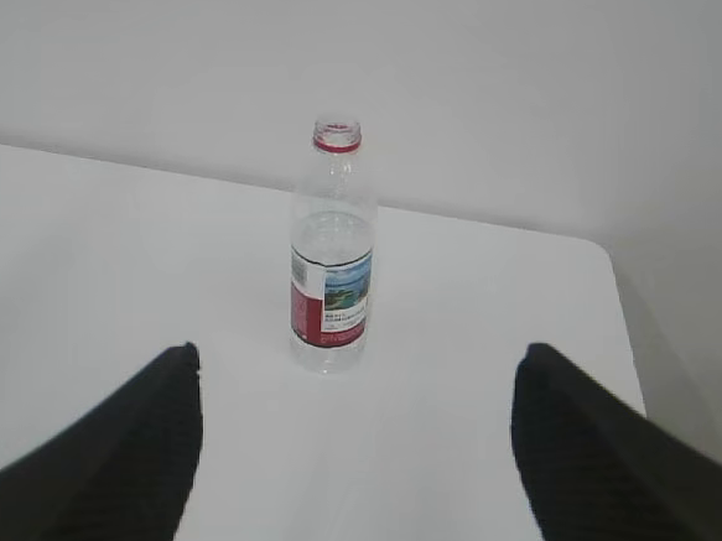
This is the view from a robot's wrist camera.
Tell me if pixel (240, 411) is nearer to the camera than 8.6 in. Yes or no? No.
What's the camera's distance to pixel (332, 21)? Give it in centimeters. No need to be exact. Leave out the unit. 58
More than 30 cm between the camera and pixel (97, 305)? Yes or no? Yes.
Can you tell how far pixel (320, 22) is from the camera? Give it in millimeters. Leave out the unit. 587
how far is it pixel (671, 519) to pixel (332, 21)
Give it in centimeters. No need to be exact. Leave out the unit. 58
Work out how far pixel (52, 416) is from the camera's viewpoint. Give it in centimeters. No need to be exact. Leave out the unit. 46
